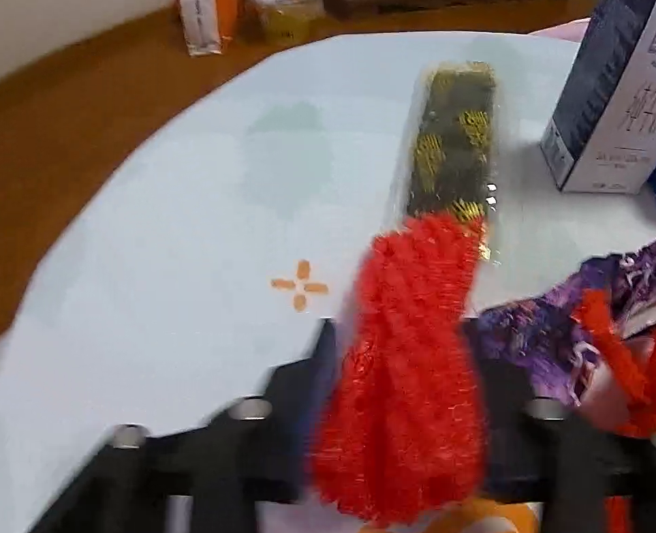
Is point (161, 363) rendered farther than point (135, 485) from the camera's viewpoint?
Yes

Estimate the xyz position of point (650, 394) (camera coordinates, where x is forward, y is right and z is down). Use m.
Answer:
(0.096, 0.095, 0.043)

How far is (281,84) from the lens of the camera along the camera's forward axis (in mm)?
217

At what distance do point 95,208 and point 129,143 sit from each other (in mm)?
1120

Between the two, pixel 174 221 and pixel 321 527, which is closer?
pixel 321 527

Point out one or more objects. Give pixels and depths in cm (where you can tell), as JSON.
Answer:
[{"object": "red foam net sleeve", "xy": [404, 359]}, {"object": "crumpled purple wrapper", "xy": [635, 298], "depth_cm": 11.9}, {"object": "light tablecloth", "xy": [159, 223], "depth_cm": 17.2}]

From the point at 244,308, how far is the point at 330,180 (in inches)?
2.69

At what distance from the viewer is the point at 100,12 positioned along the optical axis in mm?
1337

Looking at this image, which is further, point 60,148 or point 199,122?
point 60,148

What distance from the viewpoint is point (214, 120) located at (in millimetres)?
205

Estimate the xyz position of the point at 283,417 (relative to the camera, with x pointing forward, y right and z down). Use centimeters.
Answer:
(8.2, -1.0, 3.1)

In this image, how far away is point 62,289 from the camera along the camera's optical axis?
0.512 feet

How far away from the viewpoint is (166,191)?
18.1 centimetres

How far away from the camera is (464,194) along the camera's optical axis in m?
0.165

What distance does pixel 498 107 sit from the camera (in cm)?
18.9

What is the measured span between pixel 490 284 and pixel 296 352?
0.080 metres

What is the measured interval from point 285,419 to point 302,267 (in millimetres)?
86

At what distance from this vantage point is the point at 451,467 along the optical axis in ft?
0.226
